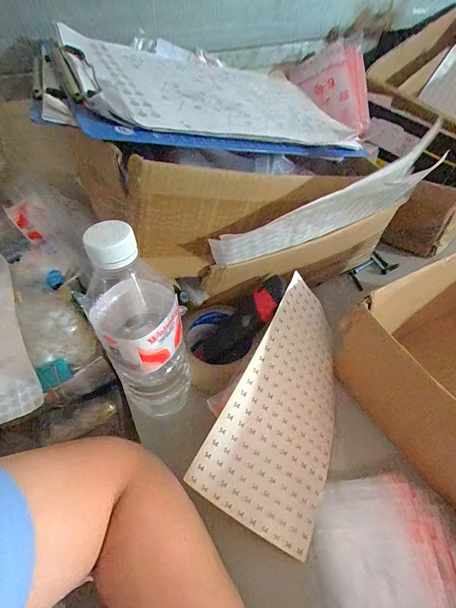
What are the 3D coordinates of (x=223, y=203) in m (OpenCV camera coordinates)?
(-0.004, -0.090, 0.292)

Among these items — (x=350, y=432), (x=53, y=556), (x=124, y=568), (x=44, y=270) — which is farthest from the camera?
(x=44, y=270)

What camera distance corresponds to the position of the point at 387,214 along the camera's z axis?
1.393 feet

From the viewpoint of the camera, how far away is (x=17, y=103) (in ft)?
1.248

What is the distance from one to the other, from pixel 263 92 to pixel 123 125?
23.6 centimetres

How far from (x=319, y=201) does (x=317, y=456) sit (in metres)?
0.238

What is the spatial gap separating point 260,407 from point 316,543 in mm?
120

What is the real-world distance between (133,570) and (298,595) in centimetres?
13.3

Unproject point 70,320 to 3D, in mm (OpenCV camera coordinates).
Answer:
(-201, 21, 416)

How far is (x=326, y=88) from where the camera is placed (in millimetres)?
470

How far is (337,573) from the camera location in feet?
0.870

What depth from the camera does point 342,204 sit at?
32.6 centimetres

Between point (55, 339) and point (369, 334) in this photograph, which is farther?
point (55, 339)

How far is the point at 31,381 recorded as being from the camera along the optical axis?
0.377m

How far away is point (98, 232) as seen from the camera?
0.214 m

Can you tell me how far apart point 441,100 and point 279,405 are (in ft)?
2.079

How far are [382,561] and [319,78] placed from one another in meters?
0.580

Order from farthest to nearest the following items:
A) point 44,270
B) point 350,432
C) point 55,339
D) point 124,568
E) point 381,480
point 44,270 > point 55,339 > point 350,432 > point 381,480 > point 124,568

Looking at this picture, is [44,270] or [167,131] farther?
[44,270]

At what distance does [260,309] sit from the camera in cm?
35.9

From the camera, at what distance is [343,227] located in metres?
0.389

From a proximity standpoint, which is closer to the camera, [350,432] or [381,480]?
[381,480]

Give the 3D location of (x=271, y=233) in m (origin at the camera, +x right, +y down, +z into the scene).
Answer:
(0.042, -0.067, 0.309)
